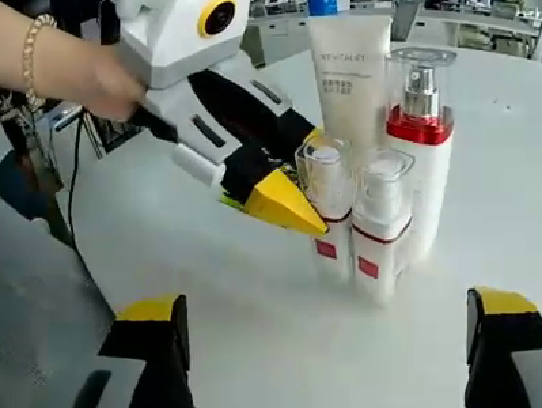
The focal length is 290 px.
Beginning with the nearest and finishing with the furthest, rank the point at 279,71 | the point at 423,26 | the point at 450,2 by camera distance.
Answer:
1. the point at 279,71
2. the point at 423,26
3. the point at 450,2

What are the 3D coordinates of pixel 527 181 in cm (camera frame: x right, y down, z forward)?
(29.2, -1.7, 23.1)

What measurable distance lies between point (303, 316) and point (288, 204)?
0.100 m

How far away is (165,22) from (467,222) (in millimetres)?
285

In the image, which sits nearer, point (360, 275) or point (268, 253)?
point (360, 275)

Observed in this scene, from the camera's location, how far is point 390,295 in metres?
0.185

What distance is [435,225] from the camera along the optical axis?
184 mm

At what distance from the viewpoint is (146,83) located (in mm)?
146

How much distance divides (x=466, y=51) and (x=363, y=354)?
1015 millimetres

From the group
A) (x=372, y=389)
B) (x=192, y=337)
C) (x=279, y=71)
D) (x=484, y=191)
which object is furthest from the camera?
(x=279, y=71)

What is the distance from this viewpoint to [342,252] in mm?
183

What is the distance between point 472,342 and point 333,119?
0.521 ft

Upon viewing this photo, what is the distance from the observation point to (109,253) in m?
0.312

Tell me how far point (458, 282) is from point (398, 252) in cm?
8.3

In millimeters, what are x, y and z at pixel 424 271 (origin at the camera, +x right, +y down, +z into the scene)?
(121, 58, 203)

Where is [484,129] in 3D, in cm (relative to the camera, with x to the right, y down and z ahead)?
(31.5, -10.5, 33.0)

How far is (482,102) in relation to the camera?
39.6 centimetres

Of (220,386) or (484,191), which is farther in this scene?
(484,191)

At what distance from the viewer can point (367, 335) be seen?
0.590ft

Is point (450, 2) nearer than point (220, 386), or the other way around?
point (220, 386)

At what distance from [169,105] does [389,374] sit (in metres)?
0.214

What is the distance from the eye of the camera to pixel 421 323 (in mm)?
173

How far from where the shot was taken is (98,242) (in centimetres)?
33.3
